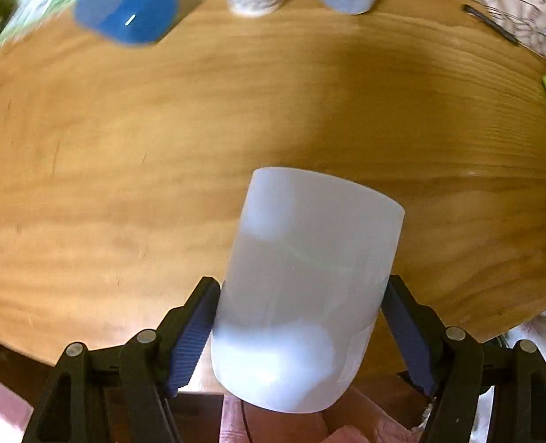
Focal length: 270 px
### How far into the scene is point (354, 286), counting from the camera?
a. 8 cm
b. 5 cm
a. 8 cm

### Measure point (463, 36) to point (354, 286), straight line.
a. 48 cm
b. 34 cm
b. 34 cm

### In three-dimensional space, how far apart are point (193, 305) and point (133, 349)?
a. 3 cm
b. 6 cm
a. 3 cm

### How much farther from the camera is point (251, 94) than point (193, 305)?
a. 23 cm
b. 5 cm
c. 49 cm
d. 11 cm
d. 11 cm

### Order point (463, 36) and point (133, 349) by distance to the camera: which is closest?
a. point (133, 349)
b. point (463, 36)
a. point (133, 349)

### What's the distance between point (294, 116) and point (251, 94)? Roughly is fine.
4 cm.

